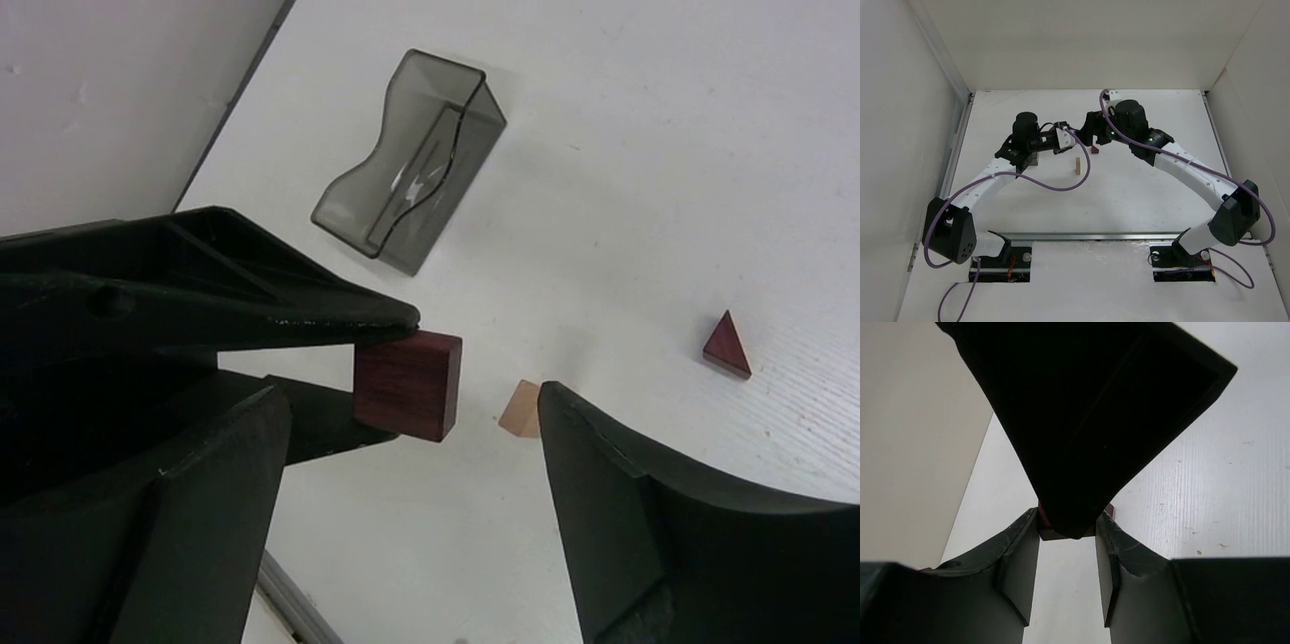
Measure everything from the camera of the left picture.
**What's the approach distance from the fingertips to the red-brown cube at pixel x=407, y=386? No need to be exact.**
~5 millimetres

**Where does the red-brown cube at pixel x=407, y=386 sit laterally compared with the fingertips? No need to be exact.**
2 millimetres left

